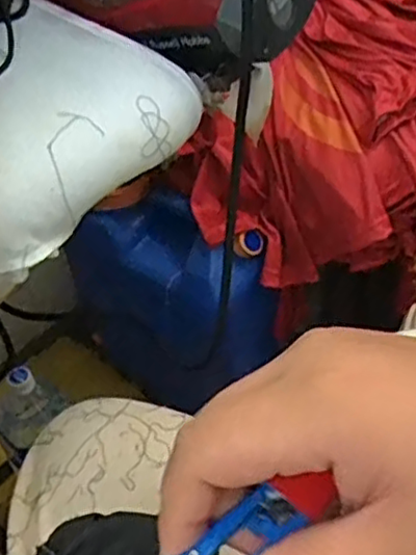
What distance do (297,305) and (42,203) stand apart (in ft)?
2.206

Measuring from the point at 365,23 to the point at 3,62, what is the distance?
0.508 meters

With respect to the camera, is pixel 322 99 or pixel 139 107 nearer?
pixel 139 107

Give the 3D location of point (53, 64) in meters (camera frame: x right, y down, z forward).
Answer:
(-0.116, -0.160, 0.511)

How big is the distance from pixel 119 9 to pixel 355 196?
36.6 centimetres

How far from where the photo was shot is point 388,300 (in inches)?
37.52

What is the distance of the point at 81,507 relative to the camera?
1.672ft

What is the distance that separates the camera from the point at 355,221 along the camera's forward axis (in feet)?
2.712

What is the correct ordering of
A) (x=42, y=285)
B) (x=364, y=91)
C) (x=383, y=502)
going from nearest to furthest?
(x=383, y=502) → (x=364, y=91) → (x=42, y=285)

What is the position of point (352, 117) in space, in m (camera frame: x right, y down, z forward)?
(0.175, -0.194, 0.817)

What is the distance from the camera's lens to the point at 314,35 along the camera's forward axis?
0.852m

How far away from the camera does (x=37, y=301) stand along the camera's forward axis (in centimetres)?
121.9

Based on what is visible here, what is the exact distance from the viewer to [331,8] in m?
0.849

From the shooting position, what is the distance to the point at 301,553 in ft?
0.628

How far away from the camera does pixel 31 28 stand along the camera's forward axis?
54.8 cm

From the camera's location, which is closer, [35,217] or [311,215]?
[35,217]

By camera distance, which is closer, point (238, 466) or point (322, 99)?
point (238, 466)

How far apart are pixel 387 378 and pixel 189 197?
0.719 meters

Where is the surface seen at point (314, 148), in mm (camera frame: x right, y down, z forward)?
(130, -158, 822)

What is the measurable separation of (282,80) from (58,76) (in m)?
0.427

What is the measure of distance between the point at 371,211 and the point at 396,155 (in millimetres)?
73

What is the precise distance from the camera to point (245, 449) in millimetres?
190

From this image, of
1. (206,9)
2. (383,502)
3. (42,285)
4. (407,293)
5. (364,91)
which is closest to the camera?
(383,502)
